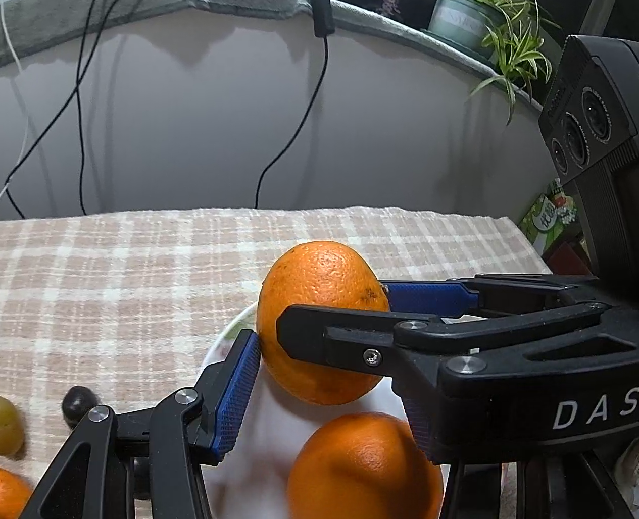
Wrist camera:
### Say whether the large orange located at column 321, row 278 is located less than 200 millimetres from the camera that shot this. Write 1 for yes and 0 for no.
1

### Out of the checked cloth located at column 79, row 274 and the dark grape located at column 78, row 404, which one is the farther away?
The checked cloth.

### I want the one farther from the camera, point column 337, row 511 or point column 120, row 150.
Point column 120, row 150.

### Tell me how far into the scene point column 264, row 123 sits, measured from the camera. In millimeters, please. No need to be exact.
Around 363 millimetres.

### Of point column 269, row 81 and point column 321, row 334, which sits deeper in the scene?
Point column 269, row 81.

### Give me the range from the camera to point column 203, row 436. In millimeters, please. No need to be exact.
Around 65 millimetres.

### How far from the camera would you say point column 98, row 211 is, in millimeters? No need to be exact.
Around 367 millimetres.

